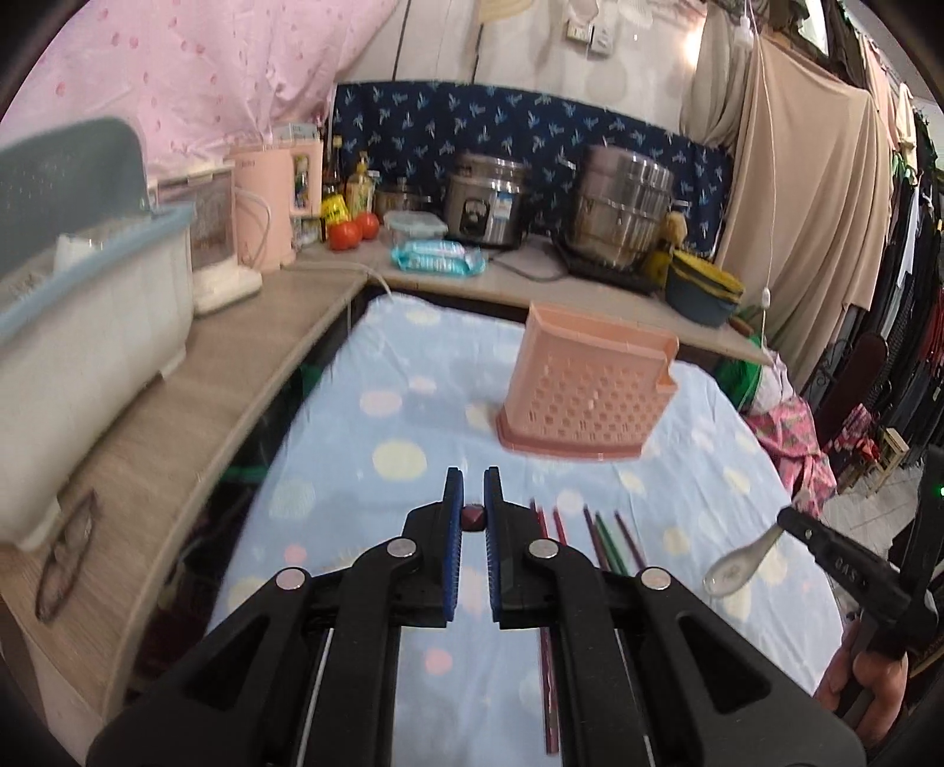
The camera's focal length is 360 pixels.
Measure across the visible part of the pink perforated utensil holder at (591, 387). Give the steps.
Actual size ~ 16.0 cm
Edges: (572, 458), (609, 318)
Size in the image = sqrt((609 - 572)**2 + (458 - 318)**2) = 145 px
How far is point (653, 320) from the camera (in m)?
0.771
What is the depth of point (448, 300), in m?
0.729
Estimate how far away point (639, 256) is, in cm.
87.4
